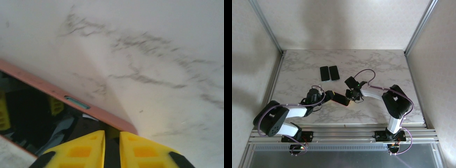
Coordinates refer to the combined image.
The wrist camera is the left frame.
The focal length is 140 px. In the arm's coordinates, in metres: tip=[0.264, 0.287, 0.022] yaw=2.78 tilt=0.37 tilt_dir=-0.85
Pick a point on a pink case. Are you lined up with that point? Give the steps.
Pink case: pixel (42, 86)
Where the gripper would land: (112, 138)
Gap right in the picture: about -0.056 m
Gap up in the picture: about 0.031 m
Picture right, in the arm's axes = (cos(yaw), sin(yaw)) = (cos(2.78), sin(2.78)) = (-0.935, 0.354)
Picture up, in the arm's axes = (-sin(yaw), cos(yaw)) = (-0.354, -0.935)
Move = gap right * picture right + gap up * picture up = -0.056 * (-0.935, 0.354) + 0.031 * (-0.354, -0.935) = (0.041, -0.049) m
Target = tip + move = (0.264, 0.287) + (0.041, -0.049) = (0.305, 0.238) m
Length of the move = sqrt(0.041^2 + (-0.049)^2) = 0.064 m
Lined up (within 0.02 m)? 0.064 >= 0.02, so no
